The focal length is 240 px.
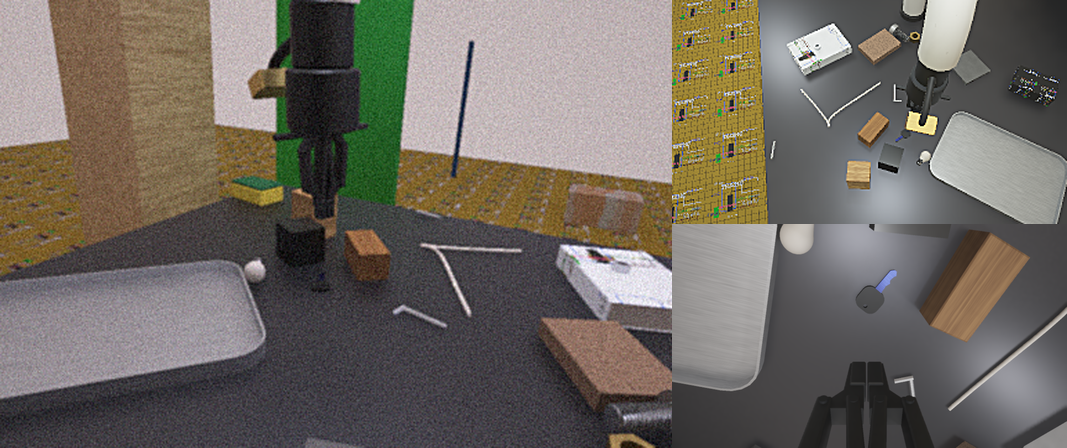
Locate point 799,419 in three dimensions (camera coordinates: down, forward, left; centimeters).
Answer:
(10.5, 30.4, 8.9)

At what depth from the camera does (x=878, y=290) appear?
0.231 meters

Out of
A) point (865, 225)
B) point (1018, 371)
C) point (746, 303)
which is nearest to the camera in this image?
point (865, 225)

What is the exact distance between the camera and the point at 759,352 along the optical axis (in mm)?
237

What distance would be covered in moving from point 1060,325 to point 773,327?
12.26 inches

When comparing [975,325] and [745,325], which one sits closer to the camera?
[975,325]

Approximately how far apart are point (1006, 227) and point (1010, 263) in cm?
4.8

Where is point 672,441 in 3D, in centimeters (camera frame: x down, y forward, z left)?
(13.4, 30.6, 25.2)

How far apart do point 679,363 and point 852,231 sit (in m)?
0.226

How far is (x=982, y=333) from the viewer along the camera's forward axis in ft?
0.869

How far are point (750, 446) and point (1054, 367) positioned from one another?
1.325 feet

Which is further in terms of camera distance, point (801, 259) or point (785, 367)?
point (785, 367)

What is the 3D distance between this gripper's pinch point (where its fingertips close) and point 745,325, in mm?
151

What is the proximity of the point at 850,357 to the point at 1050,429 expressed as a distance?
12.37 inches

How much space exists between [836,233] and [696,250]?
12.1 centimetres

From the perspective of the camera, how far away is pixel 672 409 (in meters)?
0.283

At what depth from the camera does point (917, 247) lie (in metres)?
0.218

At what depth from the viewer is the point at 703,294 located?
0.726ft

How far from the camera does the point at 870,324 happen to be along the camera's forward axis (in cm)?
25.0

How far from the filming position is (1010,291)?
0.801 feet

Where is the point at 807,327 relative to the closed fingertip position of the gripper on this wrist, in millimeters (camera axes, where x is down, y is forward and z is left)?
(-32, 92, 62)

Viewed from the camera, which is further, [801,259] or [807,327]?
[807,327]

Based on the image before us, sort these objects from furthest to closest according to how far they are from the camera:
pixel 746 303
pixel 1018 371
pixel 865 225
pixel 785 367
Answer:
pixel 1018 371 → pixel 785 367 → pixel 746 303 → pixel 865 225

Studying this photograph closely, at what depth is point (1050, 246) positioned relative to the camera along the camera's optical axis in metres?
0.226

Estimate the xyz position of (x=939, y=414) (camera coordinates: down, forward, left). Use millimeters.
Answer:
(104, 317, -92)

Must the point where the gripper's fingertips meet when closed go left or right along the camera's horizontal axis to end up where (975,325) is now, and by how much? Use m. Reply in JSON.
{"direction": "right", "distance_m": 0.097}
